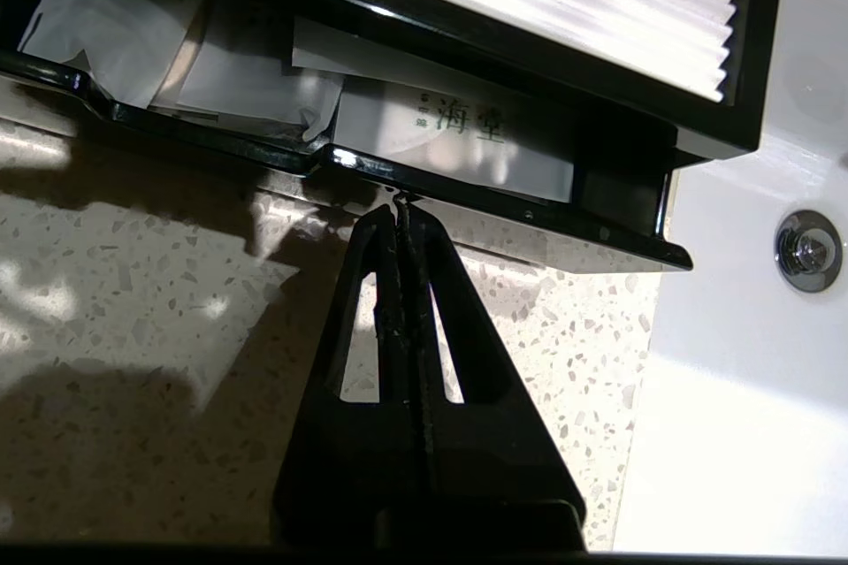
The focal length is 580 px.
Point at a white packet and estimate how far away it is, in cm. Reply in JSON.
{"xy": [484, 143], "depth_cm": 14.3}
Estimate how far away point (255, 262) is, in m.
0.159
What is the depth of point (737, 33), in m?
0.121
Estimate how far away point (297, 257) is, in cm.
16.2
